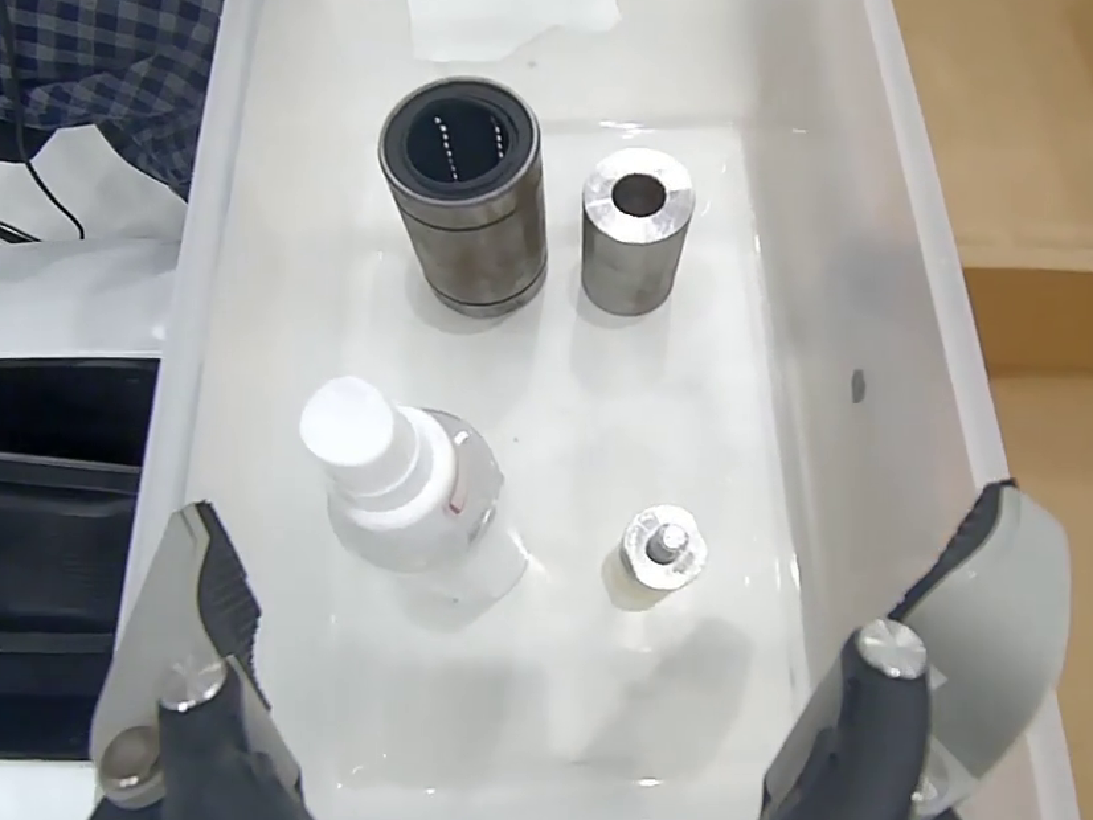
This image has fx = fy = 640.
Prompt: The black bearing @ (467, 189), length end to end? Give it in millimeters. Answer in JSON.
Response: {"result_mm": 80}

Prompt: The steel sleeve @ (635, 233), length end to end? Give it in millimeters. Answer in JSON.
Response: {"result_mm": 60}

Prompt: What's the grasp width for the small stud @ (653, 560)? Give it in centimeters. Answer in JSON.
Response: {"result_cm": 2.5}

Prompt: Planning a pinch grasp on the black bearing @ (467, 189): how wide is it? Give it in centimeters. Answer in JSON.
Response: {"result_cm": 4.8}

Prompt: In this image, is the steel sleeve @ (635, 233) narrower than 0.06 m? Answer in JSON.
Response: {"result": true}

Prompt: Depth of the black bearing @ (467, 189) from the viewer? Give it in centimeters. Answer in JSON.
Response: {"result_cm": 19.3}

